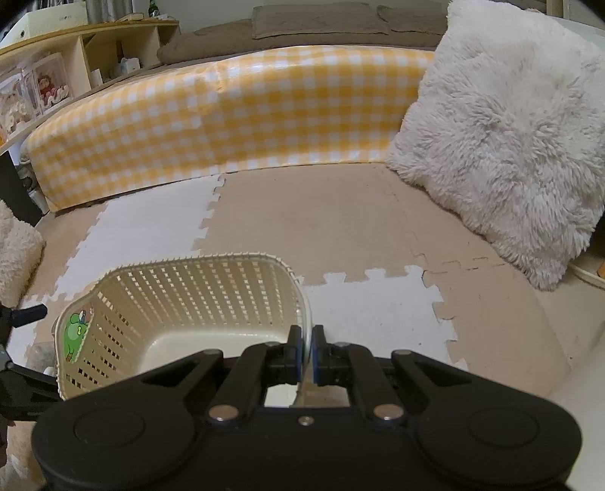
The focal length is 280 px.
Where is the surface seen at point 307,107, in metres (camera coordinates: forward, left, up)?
(0.424, 0.003, 0.261)

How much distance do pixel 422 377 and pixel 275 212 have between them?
1.211 feet

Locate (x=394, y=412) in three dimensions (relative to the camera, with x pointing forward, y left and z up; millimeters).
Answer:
(53, -19, -33)

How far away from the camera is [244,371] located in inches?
2.98

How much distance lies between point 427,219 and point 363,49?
0.306 m

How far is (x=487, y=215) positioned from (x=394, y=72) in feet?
0.904

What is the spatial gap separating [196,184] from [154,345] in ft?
1.143

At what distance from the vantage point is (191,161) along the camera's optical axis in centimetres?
49.0

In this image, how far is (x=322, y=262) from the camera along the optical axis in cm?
33.6

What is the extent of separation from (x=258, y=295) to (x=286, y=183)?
0.302 meters

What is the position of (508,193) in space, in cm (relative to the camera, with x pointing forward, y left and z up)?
(26.9, -24.1, 8.3)

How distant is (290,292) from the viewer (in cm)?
19.8

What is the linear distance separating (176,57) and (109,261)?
139.9 cm

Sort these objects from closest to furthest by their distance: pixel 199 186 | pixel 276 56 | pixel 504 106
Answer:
pixel 504 106, pixel 276 56, pixel 199 186

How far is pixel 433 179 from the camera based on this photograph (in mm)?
375

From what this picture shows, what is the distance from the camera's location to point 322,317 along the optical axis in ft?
0.923

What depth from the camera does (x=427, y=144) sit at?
36.8 centimetres

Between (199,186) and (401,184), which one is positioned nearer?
(401,184)

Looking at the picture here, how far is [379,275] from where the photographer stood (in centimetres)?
31.5

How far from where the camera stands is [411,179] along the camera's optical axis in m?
0.424

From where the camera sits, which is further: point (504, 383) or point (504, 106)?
point (504, 106)

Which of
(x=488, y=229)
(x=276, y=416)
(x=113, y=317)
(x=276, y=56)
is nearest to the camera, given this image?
(x=276, y=416)

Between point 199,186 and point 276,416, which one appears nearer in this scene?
point 276,416
